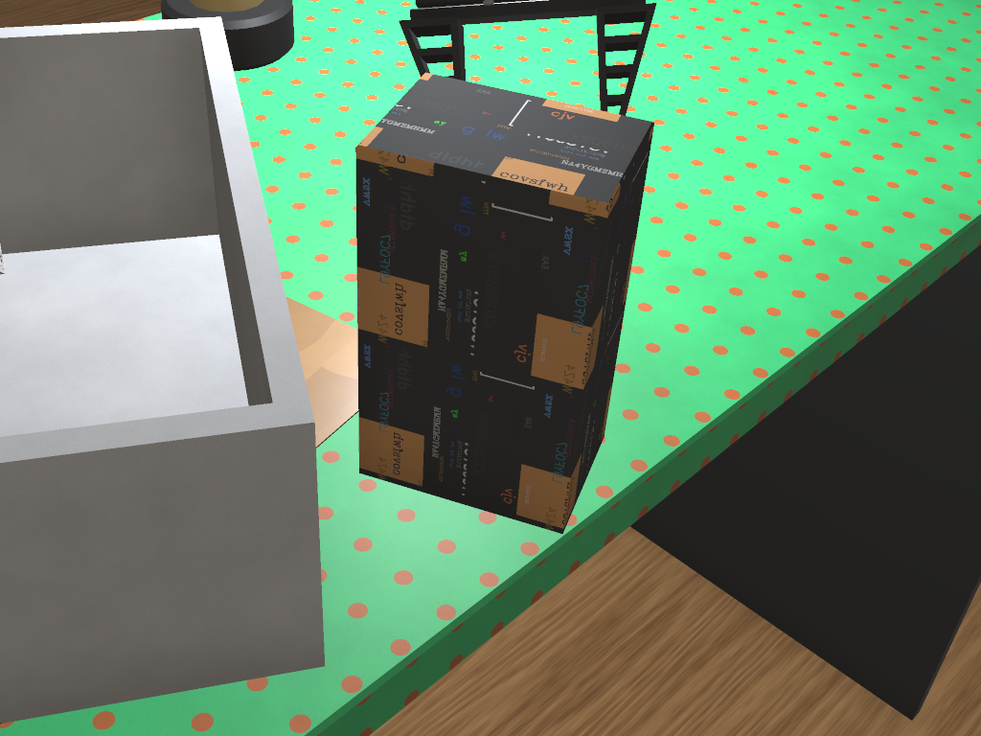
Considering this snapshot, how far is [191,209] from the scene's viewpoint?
0.642 meters

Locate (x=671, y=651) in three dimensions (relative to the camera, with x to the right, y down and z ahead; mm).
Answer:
(237, 371, 1603)

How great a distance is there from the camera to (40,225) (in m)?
0.626

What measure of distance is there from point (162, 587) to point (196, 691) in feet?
0.186

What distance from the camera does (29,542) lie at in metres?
0.372

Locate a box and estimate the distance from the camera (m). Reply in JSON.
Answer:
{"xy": [492, 292], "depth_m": 0.443}

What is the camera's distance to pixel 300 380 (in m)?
0.386

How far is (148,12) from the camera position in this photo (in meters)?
3.033

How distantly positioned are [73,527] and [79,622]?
44 millimetres

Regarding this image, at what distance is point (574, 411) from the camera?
1.519 feet

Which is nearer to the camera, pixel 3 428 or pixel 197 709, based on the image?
pixel 197 709

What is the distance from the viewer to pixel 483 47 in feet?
2.834

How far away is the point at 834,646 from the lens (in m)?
1.581

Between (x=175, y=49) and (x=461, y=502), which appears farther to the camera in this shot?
(x=175, y=49)

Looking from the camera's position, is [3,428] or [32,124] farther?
[32,124]

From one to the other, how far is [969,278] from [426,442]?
0.884m

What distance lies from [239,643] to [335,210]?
1.047 ft

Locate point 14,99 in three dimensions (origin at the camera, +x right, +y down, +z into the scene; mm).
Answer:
(-226, -128, 581)
